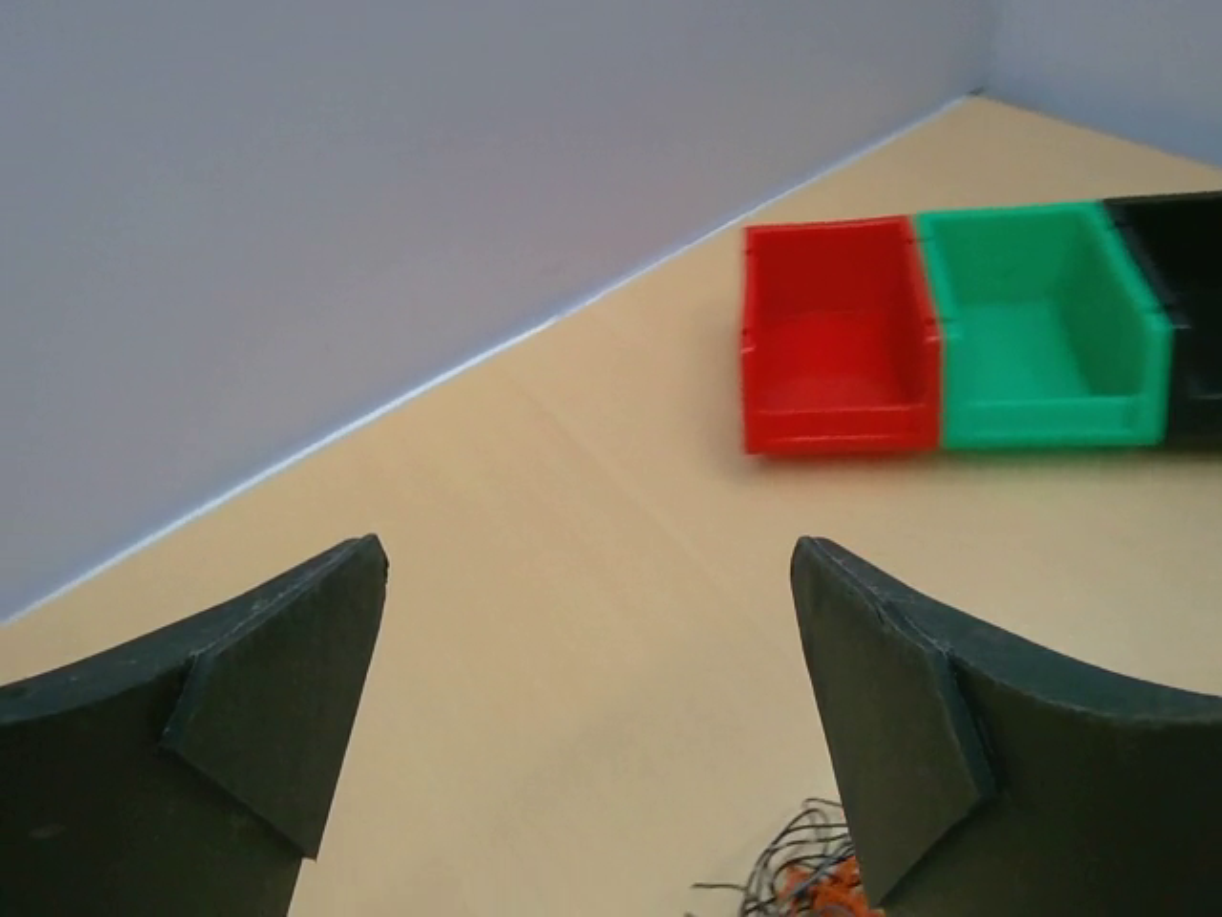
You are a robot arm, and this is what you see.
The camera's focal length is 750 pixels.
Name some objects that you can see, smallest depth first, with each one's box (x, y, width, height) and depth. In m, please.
- orange object with wires: [695, 799, 187, 118], 0.338 m
- green plastic bin: [916, 203, 256, 246], 0.529 m
- red plastic bin: [741, 216, 200, 239], 0.562 m

